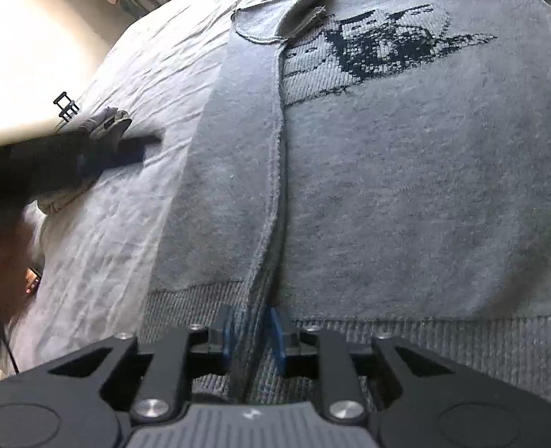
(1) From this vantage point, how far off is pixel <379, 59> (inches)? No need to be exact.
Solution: around 9 inches
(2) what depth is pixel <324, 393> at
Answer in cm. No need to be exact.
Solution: around 6 centimeters
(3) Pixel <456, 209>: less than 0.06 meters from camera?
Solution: nope
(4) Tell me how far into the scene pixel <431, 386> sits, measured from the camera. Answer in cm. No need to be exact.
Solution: around 6 centimeters
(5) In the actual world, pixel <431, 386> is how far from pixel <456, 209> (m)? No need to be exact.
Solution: around 0.10 meters
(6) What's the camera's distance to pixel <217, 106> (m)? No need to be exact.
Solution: around 0.31 meters
